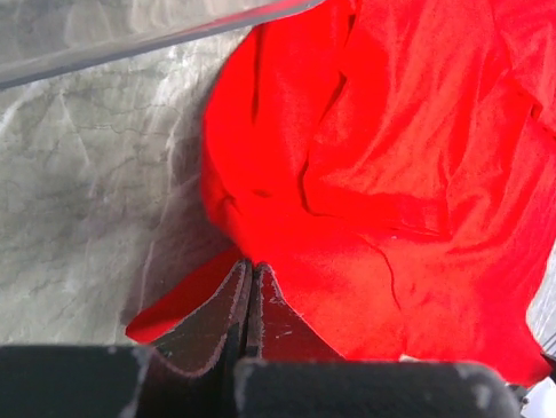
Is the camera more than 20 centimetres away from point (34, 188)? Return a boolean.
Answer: false
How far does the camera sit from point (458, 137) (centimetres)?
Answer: 31.2 centimetres
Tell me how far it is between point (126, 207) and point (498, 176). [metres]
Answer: 0.298 metres
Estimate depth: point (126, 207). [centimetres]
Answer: 18.7 centimetres
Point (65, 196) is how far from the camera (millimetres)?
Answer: 170 millimetres
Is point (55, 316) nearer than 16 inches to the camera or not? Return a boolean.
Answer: true
